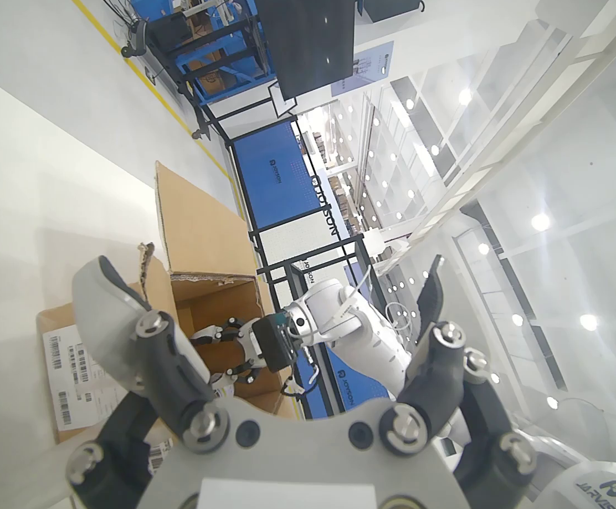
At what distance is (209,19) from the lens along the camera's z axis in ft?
8.120

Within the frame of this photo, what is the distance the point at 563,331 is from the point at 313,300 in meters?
5.963

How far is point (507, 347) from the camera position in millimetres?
5019

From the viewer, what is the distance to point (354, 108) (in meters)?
4.430

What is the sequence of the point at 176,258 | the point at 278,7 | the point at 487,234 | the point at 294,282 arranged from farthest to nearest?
the point at 487,234 → the point at 278,7 → the point at 294,282 → the point at 176,258

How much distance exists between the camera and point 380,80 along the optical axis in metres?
3.687

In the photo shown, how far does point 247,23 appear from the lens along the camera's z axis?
2087 millimetres

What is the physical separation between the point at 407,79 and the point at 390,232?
107.00 inches

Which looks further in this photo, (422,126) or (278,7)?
(422,126)

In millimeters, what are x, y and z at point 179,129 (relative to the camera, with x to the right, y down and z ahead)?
(-1217, -1184, 2435)

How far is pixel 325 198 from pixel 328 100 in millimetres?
1494

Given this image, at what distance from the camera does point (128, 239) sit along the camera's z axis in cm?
43.2

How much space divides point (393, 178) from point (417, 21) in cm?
259.9

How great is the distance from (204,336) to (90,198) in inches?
10.48

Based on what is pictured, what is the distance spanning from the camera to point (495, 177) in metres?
4.599

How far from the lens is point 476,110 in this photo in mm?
4256

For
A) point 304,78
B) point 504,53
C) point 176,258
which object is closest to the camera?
point 176,258

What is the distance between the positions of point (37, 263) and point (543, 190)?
19.067 ft

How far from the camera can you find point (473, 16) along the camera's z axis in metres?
3.131

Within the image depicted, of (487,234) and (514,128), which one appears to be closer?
(514,128)

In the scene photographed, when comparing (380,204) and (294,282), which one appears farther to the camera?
(380,204)

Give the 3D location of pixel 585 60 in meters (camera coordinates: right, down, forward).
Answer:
(4.539, -3.161, 3.776)

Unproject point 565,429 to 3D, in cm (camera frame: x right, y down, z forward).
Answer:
(464.9, 315.7, 442.8)
